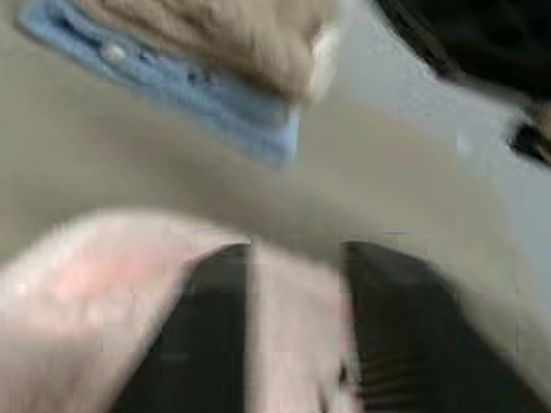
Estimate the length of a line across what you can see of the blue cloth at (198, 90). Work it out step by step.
Real span ≈ 16.7 cm
Edge pixels: (29, 1), (296, 142)
Apparent span = √((296 - 29)² + (142 - 1)²) = 302 px
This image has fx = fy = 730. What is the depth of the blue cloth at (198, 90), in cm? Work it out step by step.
Depth = focal length × real span / apparent span = 730 × 16.7 / 302 = 40.4 cm
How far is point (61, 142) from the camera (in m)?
0.315
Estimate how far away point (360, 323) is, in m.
0.086
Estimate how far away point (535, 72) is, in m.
0.187
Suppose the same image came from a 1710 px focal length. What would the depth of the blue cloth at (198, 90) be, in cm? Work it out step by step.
Depth = focal length × real span / apparent span = 1710 × 16.7 / 302 = 94.6 cm
